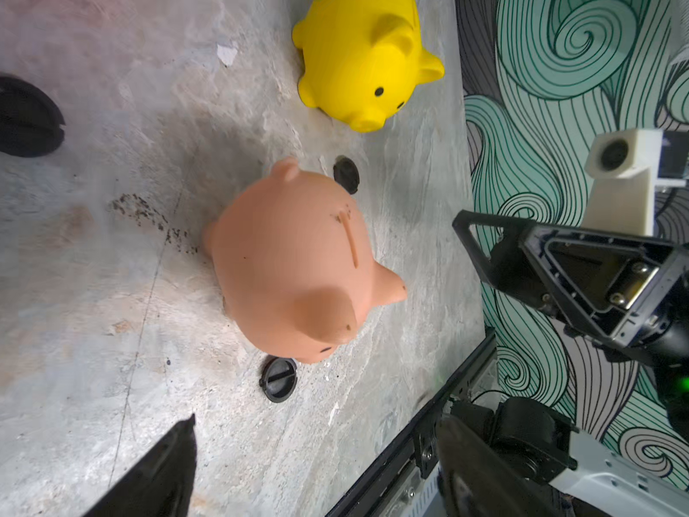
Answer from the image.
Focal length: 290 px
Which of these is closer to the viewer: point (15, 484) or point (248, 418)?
point (15, 484)
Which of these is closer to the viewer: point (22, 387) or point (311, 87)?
point (22, 387)
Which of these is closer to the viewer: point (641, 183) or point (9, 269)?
point (9, 269)
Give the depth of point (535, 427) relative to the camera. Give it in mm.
383
